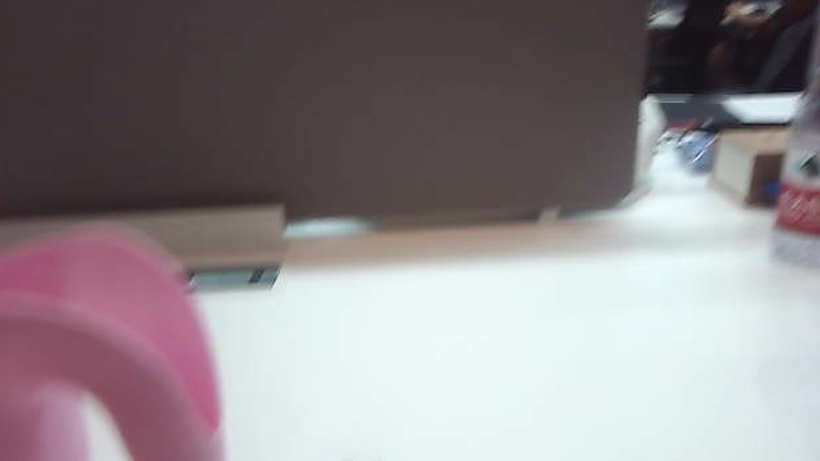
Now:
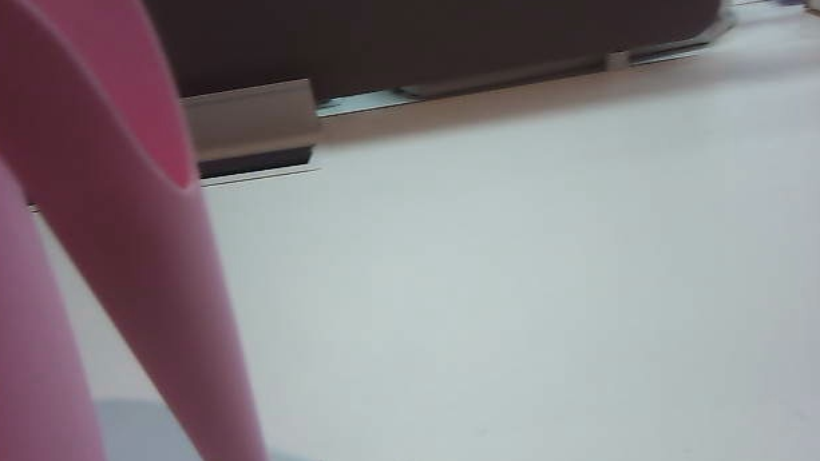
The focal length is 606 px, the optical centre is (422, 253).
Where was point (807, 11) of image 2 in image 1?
[711, 183]
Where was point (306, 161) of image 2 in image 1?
[273, 282]
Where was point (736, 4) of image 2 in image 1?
[653, 170]
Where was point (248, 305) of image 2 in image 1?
hidden
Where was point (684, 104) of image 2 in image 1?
[598, 268]
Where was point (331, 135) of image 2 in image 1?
[296, 257]
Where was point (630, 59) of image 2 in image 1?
[560, 212]
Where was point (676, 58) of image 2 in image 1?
[599, 217]
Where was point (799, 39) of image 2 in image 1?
[701, 213]
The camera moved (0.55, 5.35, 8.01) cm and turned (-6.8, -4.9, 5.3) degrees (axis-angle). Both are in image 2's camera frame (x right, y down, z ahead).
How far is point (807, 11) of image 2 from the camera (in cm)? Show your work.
Same point in image 1: (711, 183)
Lens distortion: small
With the camera's turn undone = (711, 183) rotated by (6.8, 4.9, -5.3) degrees = (774, 73)
Disparity in y = 73 - 11 = 62 px
Pixels from centre = 73 - 253 = -180 px
Depth = (focal length * move down - pixels from centre * move ahead) / disparity = (606 * 5.35 - (-180) * 8.01) / 62 = (3242.1 - (-1441.8)) / 62 = 4683.9 / 62 = 75.5 cm
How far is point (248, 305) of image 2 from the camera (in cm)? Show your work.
Same point in image 1: hidden, so can't triangulate
Estimated depth ~ 36.8 cm
